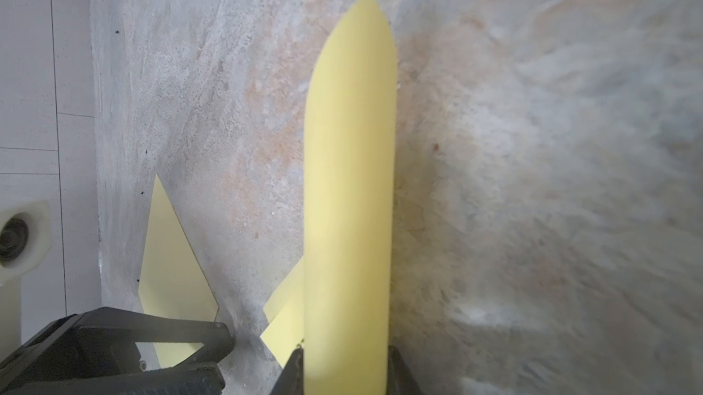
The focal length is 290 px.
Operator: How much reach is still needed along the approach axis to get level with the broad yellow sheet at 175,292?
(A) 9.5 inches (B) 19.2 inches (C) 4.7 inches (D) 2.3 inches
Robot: C
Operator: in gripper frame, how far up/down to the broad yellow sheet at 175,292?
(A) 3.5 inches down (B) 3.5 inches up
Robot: A
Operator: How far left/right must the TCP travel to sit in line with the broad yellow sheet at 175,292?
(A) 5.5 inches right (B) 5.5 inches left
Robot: B
